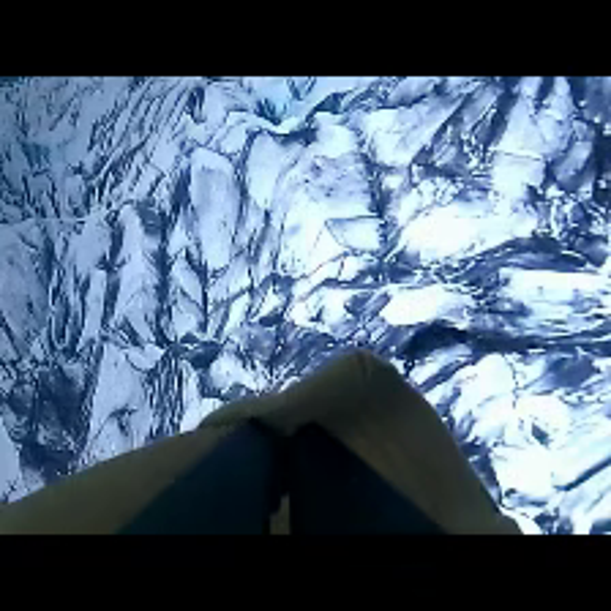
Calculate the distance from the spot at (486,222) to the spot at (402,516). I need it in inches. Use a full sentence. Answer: Measured in 3D, the distance from the spot at (486,222) to the spot at (402,516) is 7 in.
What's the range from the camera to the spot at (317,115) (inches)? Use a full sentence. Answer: The depth of the spot at (317,115) is 11 in.
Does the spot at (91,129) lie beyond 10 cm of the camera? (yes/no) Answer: yes
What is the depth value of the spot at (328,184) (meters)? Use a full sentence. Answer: The spot at (328,184) sits 0.28 m from the camera.
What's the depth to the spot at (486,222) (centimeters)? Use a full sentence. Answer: In camera coordinates, the spot at (486,222) has a depth of 25 cm.
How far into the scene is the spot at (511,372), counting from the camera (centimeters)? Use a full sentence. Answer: The camera sees the spot at (511,372) at a depth of 24 cm.
